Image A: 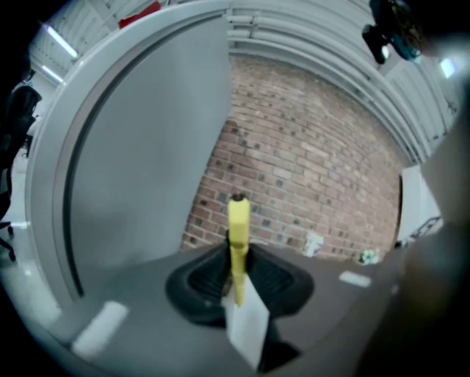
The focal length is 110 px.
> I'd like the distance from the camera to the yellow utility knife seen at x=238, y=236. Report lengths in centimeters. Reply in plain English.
8.1 cm.
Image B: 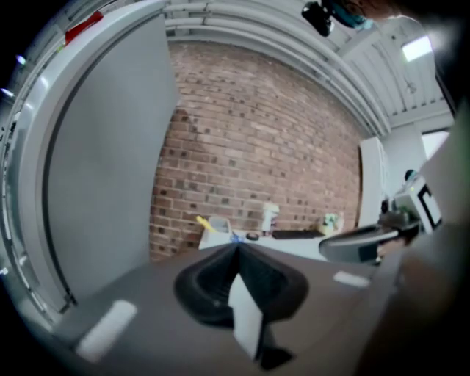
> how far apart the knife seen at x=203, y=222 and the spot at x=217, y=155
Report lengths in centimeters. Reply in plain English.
Straight line: 39.8 cm.
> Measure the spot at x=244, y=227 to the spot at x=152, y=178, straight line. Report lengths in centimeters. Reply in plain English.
58.4 cm or so.
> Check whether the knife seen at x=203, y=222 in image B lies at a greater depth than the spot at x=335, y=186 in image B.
no
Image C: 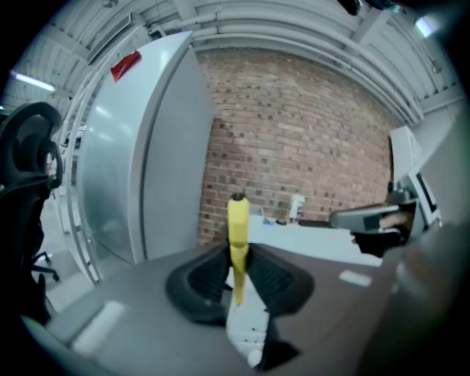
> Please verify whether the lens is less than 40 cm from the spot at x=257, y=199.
no
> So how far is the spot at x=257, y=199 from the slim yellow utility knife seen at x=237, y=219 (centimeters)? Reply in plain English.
71.2 cm
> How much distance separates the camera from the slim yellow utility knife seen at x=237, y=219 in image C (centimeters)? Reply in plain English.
About 7.8 cm.
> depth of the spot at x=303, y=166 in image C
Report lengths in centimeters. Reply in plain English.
Depth: 73.4 cm.
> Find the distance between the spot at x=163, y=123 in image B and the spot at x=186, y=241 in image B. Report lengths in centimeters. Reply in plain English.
65.6 cm or so.
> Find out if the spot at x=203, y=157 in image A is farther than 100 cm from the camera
no
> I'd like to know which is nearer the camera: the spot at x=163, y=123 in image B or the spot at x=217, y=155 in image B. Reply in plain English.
The nearer one is the spot at x=163, y=123 in image B.
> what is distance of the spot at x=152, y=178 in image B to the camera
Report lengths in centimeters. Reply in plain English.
Close to 47.6 cm.
